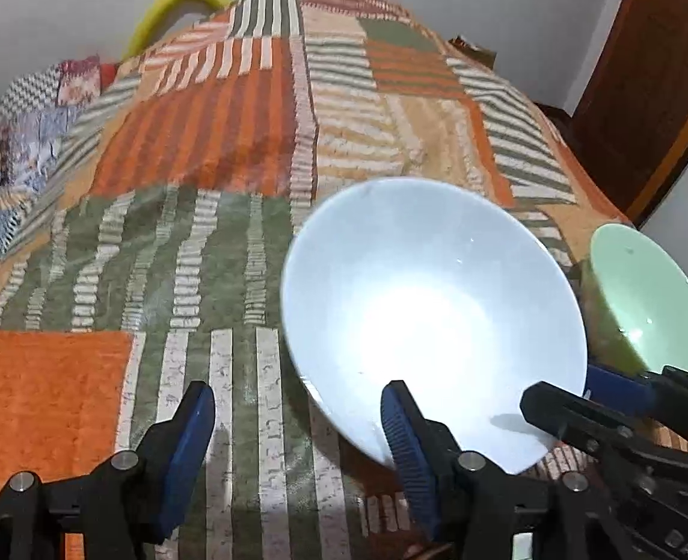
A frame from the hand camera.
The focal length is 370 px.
> Checking: how far is point (312, 39) from my camera right now (millimeters)?
401 mm.
> What is the direct line distance between point (172, 504) and point (507, 27) (millimeters)?
2053 mm.
> Say which is nearer to the lens: point (503, 197) or point (507, 27).
Point (503, 197).
> Along the viewing direction, how far away is point (453, 219) (millimeters)?
192 mm.
> What's the length of the vector from point (312, 39) to point (453, 219) (millimeters)?
358 mm.
> In three-dimensional space, how far apart are point (503, 197) and point (444, 453) (millimeters)?
299 mm.
> From this vantage point, how far off is point (328, 533) (millimeters)?
124 mm.
